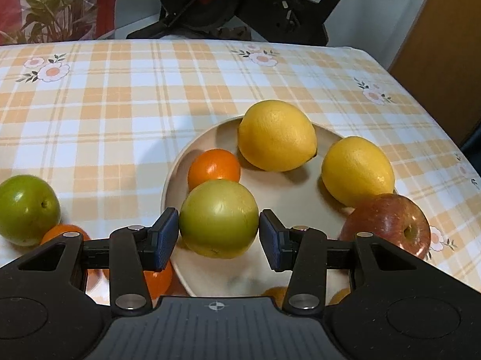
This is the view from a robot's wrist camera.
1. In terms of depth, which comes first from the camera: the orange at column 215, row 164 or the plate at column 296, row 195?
The orange
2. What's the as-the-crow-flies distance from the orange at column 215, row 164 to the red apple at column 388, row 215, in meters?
0.116 meters
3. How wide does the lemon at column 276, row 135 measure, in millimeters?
59 millimeters
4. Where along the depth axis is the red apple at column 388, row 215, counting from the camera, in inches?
6.1 inches
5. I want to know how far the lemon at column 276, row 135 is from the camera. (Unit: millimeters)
205 millimeters
